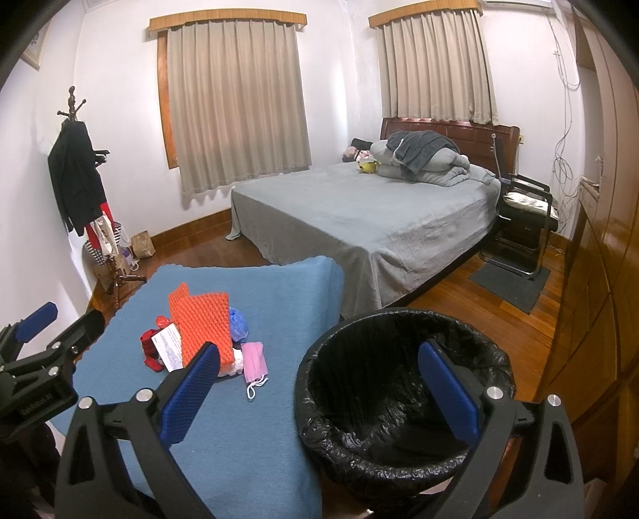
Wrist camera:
Q: What's the additional depth of the spot at pixel (233, 171) compared with the spot at pixel (366, 226)? (in millimeters) Just the number.
A: 1425
Q: What distance separates the grey bed at pixel (359, 215) from the camera? (in millimeters) Just the number. It may not be in the frame, in which case answer "unknown".
A: 1081
Q: Where in the image do you see the pink face mask, and how far from the camera (in millimeters)? It may not be in the frame, in which case answer "unknown".
A: (253, 359), 386 mm
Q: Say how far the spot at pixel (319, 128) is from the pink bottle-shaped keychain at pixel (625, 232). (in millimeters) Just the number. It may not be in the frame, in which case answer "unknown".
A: unknown
Q: At which pixel can you see a white printed leaflet, and how far away, in millimeters? It may not be in the frame, in which case answer "unknown".
A: (169, 345), 362 mm
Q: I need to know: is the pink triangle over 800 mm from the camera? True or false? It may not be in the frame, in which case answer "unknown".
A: unknown
